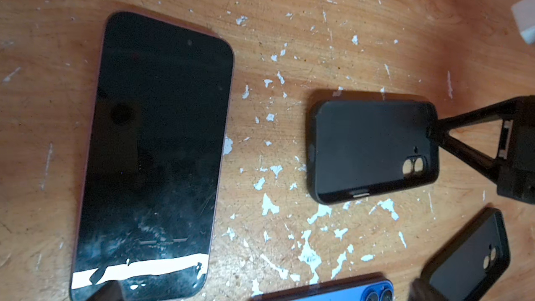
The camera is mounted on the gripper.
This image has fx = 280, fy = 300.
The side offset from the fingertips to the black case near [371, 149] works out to 0.10 m right.
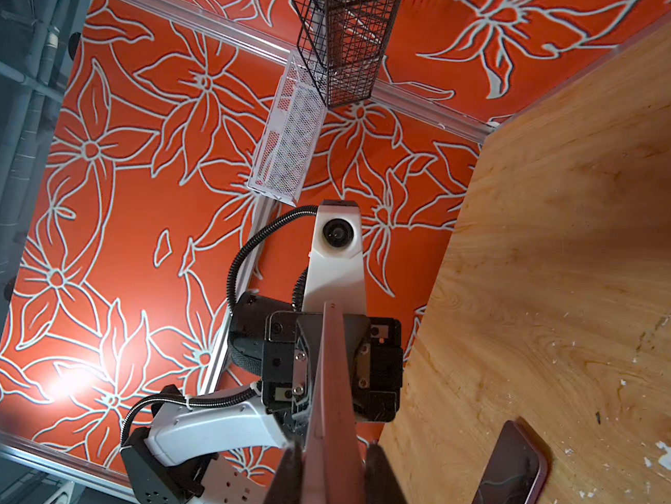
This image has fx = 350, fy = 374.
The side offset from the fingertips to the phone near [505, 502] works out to 0.17 m right.
